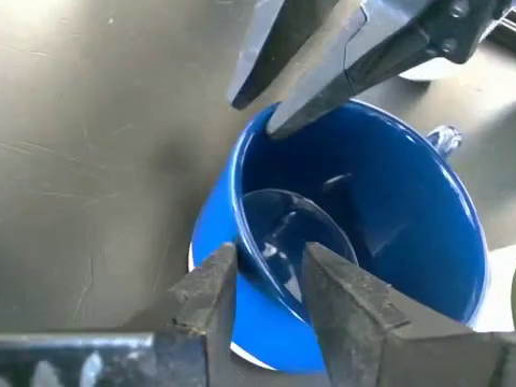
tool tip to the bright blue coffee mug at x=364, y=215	75 millimeters
